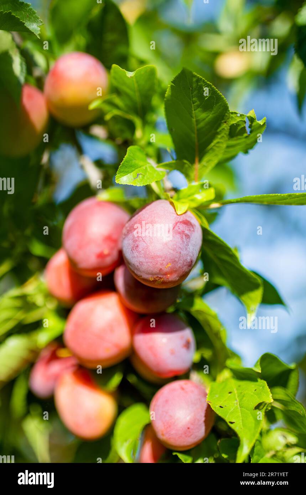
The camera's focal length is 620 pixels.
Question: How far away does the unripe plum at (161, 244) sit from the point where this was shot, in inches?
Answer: 12.2 in

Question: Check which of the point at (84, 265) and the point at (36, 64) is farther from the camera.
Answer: the point at (36, 64)

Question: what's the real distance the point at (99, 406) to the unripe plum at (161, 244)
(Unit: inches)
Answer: 4.9 in

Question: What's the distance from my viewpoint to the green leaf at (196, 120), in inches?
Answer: 13.0 in

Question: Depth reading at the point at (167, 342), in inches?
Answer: 13.4 in

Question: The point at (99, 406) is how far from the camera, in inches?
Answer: 14.8 in

